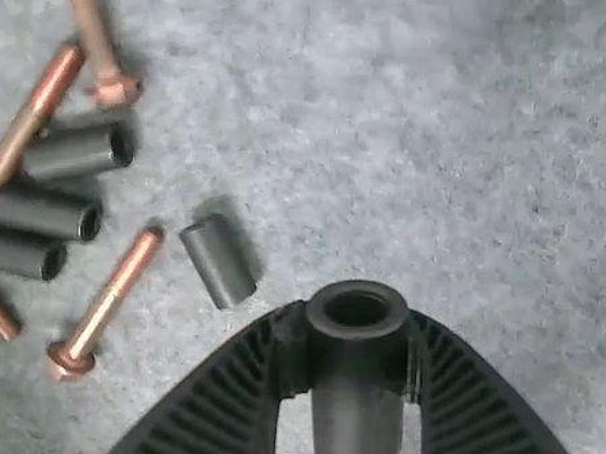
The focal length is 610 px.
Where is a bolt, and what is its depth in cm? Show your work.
Pixel: (69, 358)
Edge pixels: (55, 377), (159, 247)
Apparent size = √((159 - 55)² + (377 - 247)²) = 166 px
True size ≈ 6.8 cm
Distance from the camera = focal length · true size / apparent size = 610 · 6.8 / 166 = 25.0 cm
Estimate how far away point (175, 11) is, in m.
0.227
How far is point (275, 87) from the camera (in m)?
0.233
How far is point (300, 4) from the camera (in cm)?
22.4
